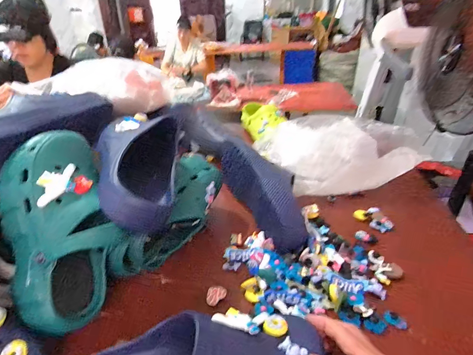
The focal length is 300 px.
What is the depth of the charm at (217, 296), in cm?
42.0
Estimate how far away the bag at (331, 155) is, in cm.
64.1
